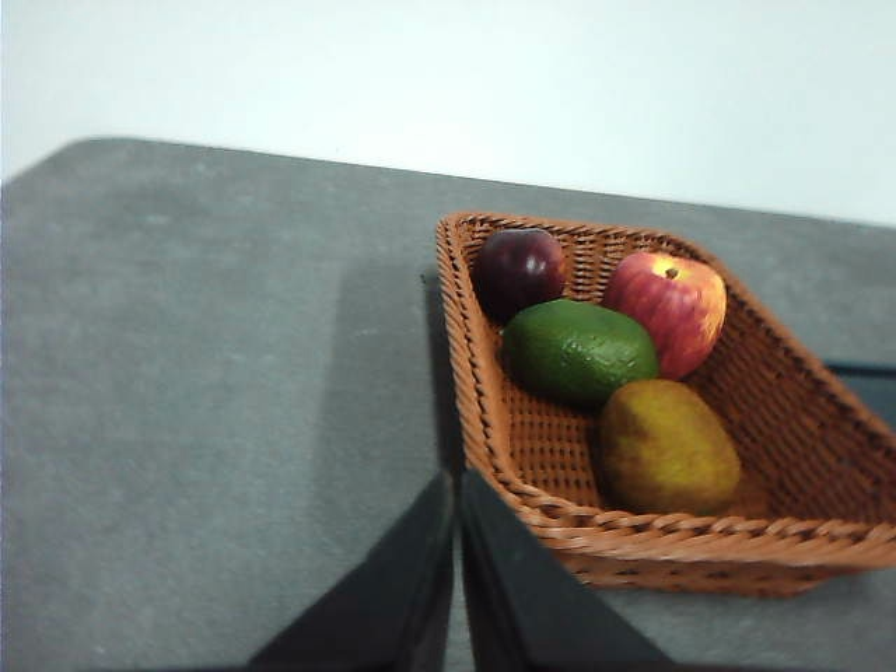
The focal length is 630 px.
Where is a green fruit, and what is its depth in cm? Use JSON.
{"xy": [570, 350], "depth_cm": 32.5}
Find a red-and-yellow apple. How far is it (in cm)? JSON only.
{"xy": [674, 294], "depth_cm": 35.4}
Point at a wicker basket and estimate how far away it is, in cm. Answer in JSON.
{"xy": [832, 532], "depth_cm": 22.4}
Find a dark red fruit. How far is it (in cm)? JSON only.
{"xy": [521, 265], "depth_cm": 39.4}
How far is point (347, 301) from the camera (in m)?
0.436
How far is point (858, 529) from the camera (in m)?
0.226
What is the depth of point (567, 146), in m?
0.720
